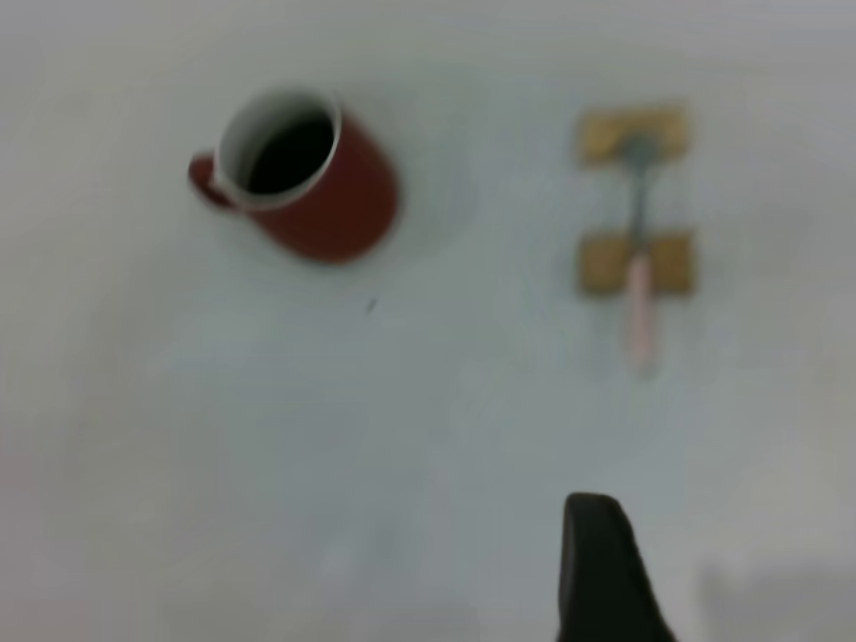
Tell me if the red cup would slide into a 20 centimetres opening without touching the sides. Return JSON. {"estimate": true}
